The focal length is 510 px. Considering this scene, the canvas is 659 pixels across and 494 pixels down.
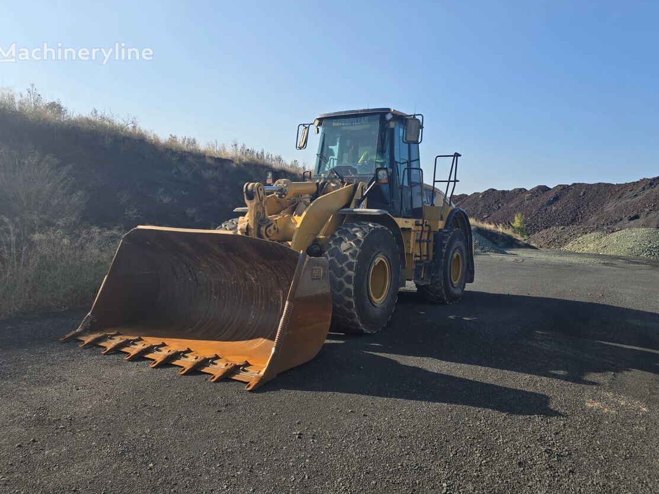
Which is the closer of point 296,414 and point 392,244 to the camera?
point 296,414

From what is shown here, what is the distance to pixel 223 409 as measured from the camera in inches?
141

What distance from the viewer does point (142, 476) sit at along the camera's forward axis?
2.69m

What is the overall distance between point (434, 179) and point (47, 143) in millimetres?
9766

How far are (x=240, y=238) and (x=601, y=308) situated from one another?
6482 millimetres

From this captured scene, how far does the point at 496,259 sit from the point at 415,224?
40.0ft

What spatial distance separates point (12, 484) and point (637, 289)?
38.5ft

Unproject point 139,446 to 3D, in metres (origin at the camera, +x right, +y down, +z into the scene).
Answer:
(-1.14, 1.20, 3.00)

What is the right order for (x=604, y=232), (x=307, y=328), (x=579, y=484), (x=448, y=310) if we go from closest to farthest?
(x=579, y=484), (x=307, y=328), (x=448, y=310), (x=604, y=232)

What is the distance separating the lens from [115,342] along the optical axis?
4859 mm

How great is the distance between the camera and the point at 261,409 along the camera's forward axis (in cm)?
363

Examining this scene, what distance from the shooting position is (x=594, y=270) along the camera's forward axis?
598 inches

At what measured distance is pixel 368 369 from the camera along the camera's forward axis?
4590mm

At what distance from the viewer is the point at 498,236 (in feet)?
96.7

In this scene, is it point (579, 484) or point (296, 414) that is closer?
point (579, 484)

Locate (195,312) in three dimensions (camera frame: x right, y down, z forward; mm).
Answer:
(-1527, 744, 5698)

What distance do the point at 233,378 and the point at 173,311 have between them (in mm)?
2000

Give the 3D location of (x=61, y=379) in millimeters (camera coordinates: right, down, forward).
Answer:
(-2195, 1084, 4071)

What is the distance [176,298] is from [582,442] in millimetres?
4332

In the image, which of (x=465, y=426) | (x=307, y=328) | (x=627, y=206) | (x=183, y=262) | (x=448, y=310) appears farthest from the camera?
(x=627, y=206)

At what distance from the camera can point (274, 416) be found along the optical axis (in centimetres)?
351

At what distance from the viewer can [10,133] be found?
1162 centimetres

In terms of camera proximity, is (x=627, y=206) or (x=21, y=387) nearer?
(x=21, y=387)
